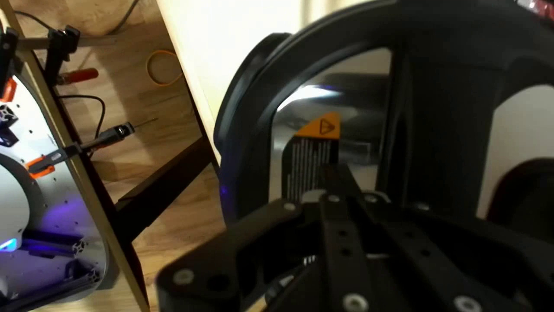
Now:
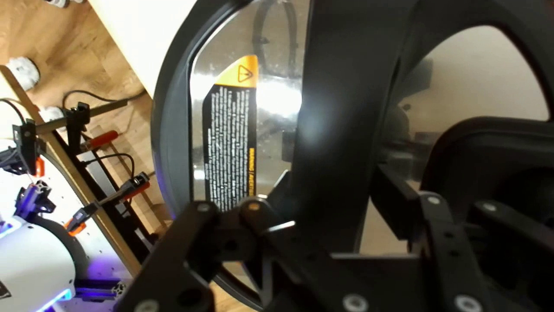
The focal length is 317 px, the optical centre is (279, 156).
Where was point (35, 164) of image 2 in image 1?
[4, 85]
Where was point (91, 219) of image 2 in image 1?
[63, 163]
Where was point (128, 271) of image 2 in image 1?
[97, 229]
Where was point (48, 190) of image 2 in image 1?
[14, 119]
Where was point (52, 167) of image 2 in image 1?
[26, 93]
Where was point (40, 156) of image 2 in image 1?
[13, 77]
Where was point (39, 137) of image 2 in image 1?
[17, 54]
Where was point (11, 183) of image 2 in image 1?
out of view
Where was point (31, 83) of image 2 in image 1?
out of view
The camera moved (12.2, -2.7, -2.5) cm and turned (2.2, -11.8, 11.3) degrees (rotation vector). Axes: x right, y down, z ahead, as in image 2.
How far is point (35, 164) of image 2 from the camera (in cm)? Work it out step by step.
Match in image 1: (4, 85)
Lens distortion: small
Corrected for the turn = (4, 85) rotated by (-2.2, 11.8, -11.3) degrees = (97, 148)
Shift in x = 97 − 35 = 62 px
Pixels from centre = 97 − 279 = -182 px
Depth = (focal length × move right − pixels from centre × move ahead) ÷ shift = (317 × 12.2 − (-182) × (-2.5)) ÷ 62 = (3867.4 − 455) ÷ 62 = 3412.4 ÷ 62 = 55.0 cm
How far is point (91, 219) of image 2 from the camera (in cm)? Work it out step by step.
Match in image 1: (63, 163)
Lens distortion: small
Corrected for the turn = (63, 163) rotated by (-2.2, 11.8, -11.3) degrees = (153, 206)
Shift in x = 153 − 91 = 62 px
Pixels from centre = 153 − 279 = -126 px
Depth = (focal length × move right − pixels from centre × move ahead) ÷ shift = (317 × 12.2 − (-126) × (-2.5)) ÷ 62 = (3867.4 − 315) ÷ 62 = 3552.4 ÷ 62 = 57.3 cm
